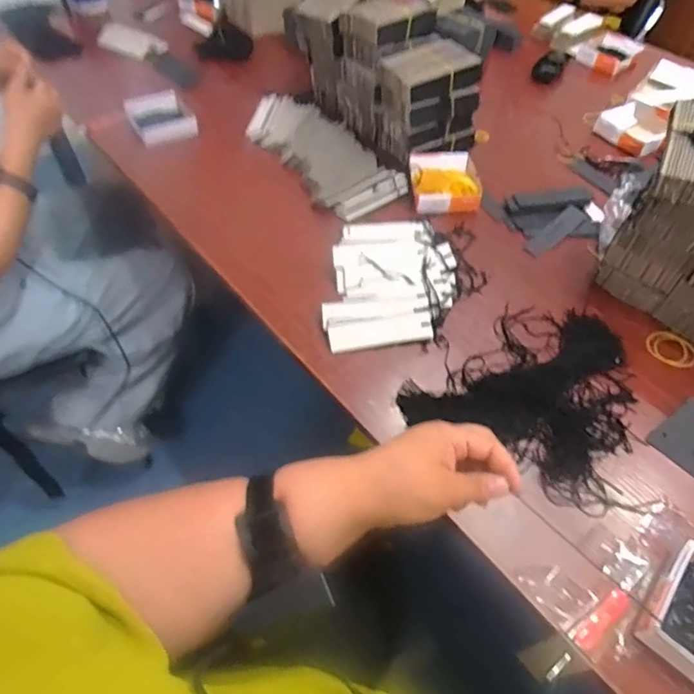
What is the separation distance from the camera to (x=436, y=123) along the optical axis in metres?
0.823

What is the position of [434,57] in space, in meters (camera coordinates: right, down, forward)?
(0.139, -0.461, 0.817)

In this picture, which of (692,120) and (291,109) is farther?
(291,109)

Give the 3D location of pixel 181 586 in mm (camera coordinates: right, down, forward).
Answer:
(-110, 160, 342)

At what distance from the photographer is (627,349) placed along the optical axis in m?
0.637

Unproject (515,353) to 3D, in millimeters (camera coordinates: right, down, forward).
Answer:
(207, 8, 629)

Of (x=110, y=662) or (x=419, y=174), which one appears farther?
(x=419, y=174)

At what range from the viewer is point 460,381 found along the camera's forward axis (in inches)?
23.54

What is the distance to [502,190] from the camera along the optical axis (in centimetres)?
85.6

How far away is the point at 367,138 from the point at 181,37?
541mm

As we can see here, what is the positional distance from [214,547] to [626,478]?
0.419 m

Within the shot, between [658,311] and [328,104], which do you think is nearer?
[658,311]

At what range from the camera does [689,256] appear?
0.604 meters

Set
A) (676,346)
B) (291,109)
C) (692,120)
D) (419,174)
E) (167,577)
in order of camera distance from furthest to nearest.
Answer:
(291,109)
(419,174)
(676,346)
(692,120)
(167,577)

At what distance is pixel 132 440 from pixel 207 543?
841mm

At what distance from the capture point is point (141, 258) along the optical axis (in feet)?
3.272

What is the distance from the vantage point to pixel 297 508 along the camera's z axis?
1.181 feet

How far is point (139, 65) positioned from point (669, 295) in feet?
3.450

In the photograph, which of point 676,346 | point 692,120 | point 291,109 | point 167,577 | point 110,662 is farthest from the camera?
point 291,109

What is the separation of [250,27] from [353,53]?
1.479 feet

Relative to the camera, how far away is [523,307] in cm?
67.8

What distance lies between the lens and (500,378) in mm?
585

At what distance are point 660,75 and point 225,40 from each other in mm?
901
